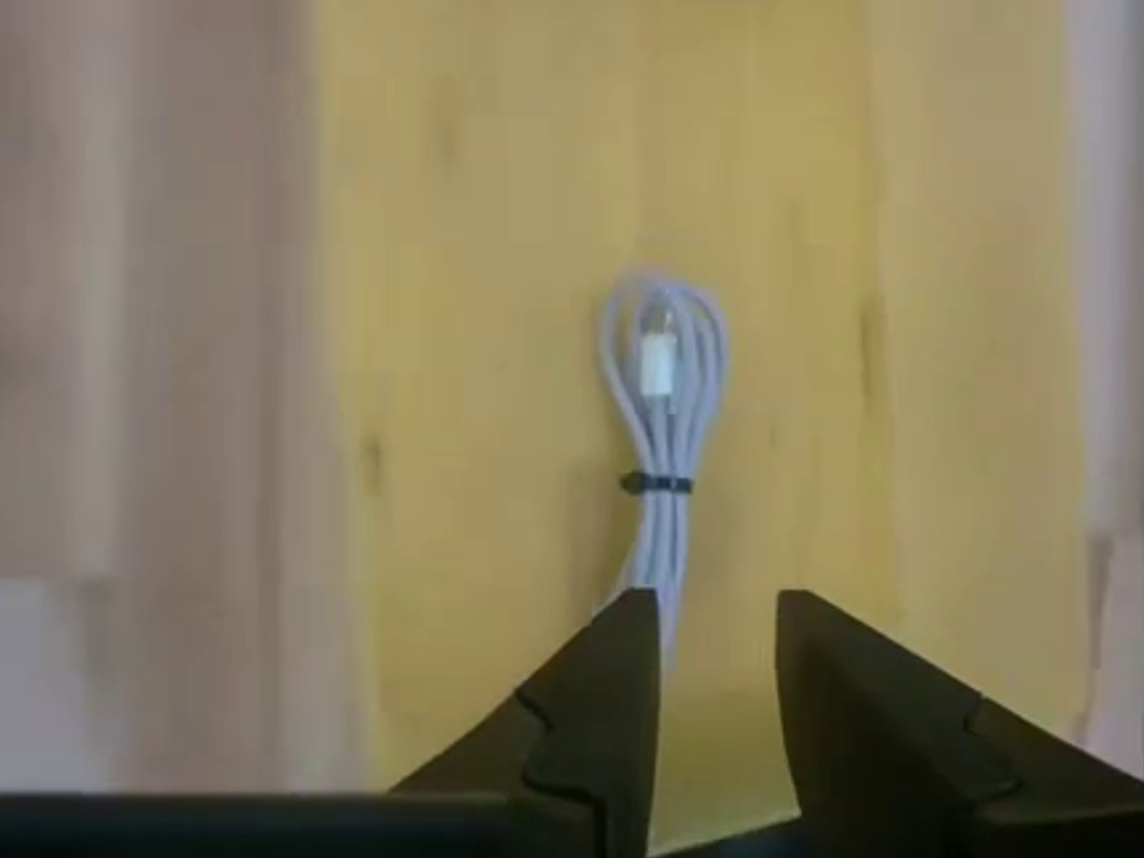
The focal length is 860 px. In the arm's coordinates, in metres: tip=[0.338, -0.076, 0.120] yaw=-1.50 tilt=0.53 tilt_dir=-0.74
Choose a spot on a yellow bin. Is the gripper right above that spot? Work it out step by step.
Yellow bin: pixel (579, 205)
Where the gripper would land: (486, 539)
Gap right in the picture ≈ 0.027 m
Gap up in the picture ≈ 0.093 m
Picture right, in the arm's axes = (cos(yaw), sin(yaw)) = (cos(-1.50), sin(-1.50)) = (0.071, -0.997)
Picture up, in the arm's axes = (-sin(yaw), cos(yaw)) = (0.997, 0.071)
Move = gap right × picture right + gap up × picture up = 0.027 × (0.071, -0.997) + 0.093 × (0.997, 0.071) = (0.095, -0.020) m
Goal = tip + move = (0.338, -0.076) + (0.095, -0.020) = (0.433, -0.096) m
Length of the move = √(0.095² + (-0.020)²) = 0.097 m
Lined up (within 0.02 m)? 0.097 ≥ 0.02, so no
